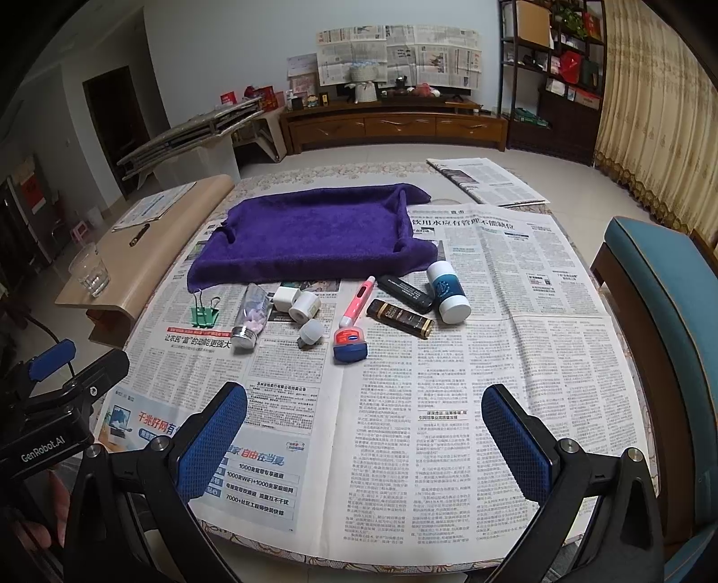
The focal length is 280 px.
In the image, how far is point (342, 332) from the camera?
0.30m

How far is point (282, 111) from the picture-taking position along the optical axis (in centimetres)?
180.7

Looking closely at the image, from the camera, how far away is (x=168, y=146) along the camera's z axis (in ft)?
3.57

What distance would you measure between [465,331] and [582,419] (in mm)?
178

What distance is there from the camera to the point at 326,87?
1.71 m

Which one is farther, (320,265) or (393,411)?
(320,265)

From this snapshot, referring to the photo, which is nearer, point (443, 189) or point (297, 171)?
point (443, 189)

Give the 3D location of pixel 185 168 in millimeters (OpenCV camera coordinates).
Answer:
(-1095, -843, 1280)

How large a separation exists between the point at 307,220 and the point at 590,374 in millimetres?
506

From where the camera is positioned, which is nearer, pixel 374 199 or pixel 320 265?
pixel 320 265

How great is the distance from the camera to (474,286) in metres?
0.35

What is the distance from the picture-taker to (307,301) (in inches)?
12.79

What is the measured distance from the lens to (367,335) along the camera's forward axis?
317 millimetres

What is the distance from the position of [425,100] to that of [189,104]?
2346 mm

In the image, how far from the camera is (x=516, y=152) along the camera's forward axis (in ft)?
6.06

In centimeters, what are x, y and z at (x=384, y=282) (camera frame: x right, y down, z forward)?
(2.6, -3.0, 35.6)

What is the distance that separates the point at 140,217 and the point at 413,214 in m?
0.74

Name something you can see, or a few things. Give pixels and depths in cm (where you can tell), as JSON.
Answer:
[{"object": "green binder clip", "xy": [205, 314], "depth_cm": 36.1}, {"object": "blue-red tin", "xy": [349, 342], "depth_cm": 28.9}, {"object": "pink pen", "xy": [357, 301], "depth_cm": 33.2}, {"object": "teal chair", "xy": [658, 322]}, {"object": "dark tube", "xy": [401, 318], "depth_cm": 31.5}, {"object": "loose newspaper", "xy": [485, 180], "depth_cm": 56.0}]
